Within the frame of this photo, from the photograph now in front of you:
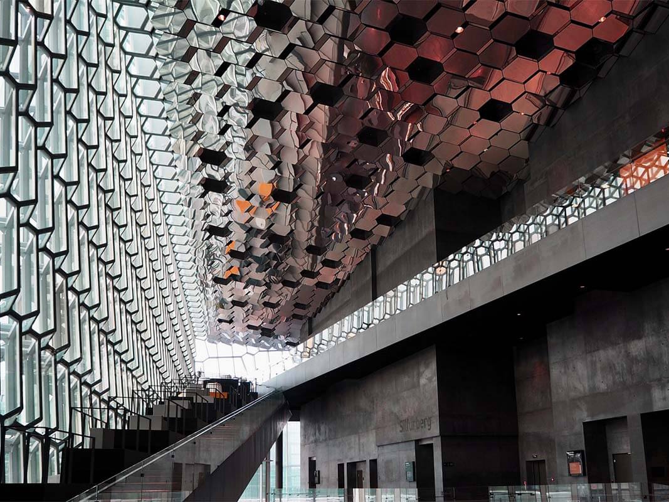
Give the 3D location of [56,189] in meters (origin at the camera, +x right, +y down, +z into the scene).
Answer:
(-6.50, -1.43, 16.67)

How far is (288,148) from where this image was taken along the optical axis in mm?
22290

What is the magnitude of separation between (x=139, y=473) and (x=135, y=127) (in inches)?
808

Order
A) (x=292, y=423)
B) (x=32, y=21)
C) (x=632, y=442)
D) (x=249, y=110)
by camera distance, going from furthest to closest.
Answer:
(x=292, y=423) → (x=249, y=110) → (x=632, y=442) → (x=32, y=21)

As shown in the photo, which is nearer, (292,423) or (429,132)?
(429,132)

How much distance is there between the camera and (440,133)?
21.0m

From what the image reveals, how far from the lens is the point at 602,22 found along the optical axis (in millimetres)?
15954

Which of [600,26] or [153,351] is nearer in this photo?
[600,26]

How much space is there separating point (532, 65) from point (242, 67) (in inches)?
289

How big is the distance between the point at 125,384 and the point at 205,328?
36.5 m

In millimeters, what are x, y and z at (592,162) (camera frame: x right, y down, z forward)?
(6752, -2319, 18315)

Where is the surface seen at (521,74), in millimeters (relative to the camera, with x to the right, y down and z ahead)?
(4801, -4519, 17986)

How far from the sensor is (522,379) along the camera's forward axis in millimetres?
24167

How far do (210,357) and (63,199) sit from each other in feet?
172

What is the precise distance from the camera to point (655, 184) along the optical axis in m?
13.0

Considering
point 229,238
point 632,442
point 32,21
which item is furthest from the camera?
point 229,238

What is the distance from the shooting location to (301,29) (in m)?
16.3

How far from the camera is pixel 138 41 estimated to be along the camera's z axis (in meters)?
21.6

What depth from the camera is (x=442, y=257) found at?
82.3 ft

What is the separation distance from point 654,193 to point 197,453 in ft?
30.5

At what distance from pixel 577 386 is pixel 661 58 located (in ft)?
28.3

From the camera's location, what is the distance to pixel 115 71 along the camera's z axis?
21.6 m

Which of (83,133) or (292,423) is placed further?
(292,423)
